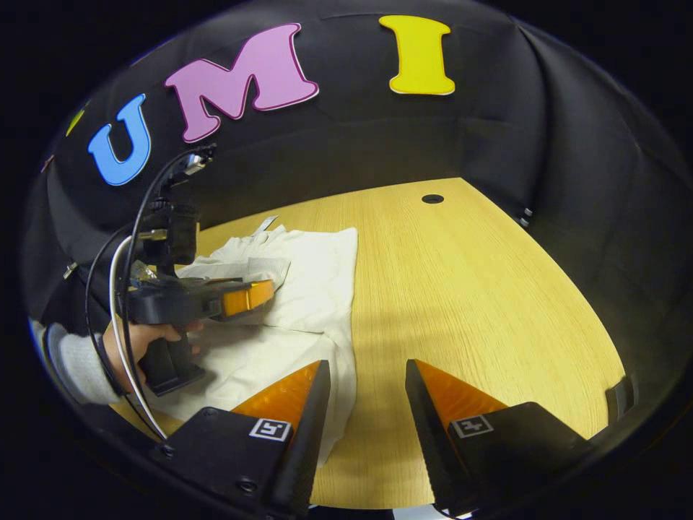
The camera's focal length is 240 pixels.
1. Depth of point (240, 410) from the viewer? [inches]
The camera is 3.1 inches from point (240, 410).
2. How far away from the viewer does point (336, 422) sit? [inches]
Looks like 7.0 inches.
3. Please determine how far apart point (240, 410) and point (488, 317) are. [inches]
Straight line: 11.1 inches.
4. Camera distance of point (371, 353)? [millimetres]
Estimated at 248 millimetres.
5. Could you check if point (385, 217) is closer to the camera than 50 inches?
yes
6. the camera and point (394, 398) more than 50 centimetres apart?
no
